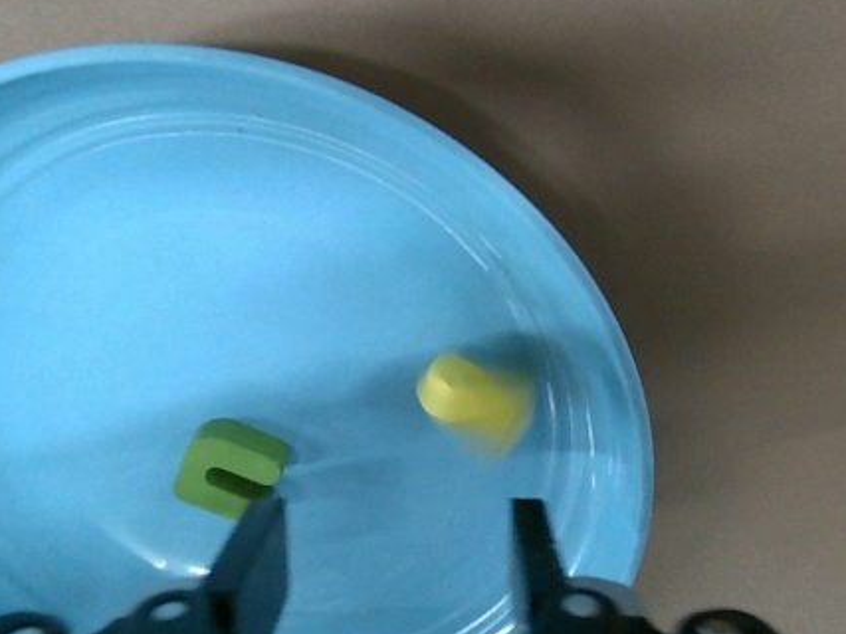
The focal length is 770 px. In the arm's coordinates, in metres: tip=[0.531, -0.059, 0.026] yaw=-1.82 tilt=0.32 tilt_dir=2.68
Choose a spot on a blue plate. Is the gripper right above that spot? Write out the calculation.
Blue plate: at (102, 250)
Where the gripper would land: (408, 460)
Error right in the picture ≈ -0.068 m
Error up in the picture ≈ 0.055 m
Picture right, in the arm's axes = (cos(yaw), sin(yaw)) = (cos(-1.82), sin(-1.82)) = (-0.247, -0.969)
Picture up, in the arm's axes = (-sin(yaw), cos(yaw)) = (0.969, -0.247)
Move = error right × picture right + error up × picture up = -0.068 × (-0.247, -0.969) + 0.055 × (0.969, -0.247) = (0.070, 0.052) m
Target = tip + move = (0.531, -0.059) + (0.070, 0.052) = (0.601, -0.007) m
Length of the move = √(0.070² + 0.052²) = 0.087 m
Lined up (within 0.02 m)? 0.087 ≥ 0.02, so no
